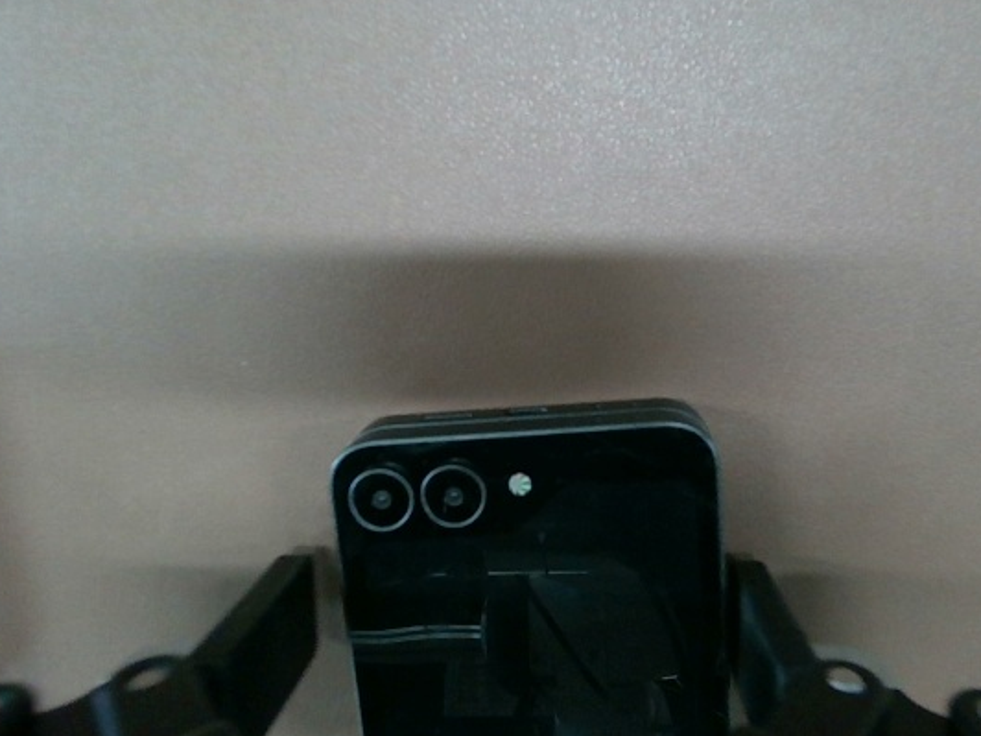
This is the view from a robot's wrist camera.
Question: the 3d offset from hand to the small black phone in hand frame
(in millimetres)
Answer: Right 4 millimeters, up 21 millimeters, back 33 millimeters.

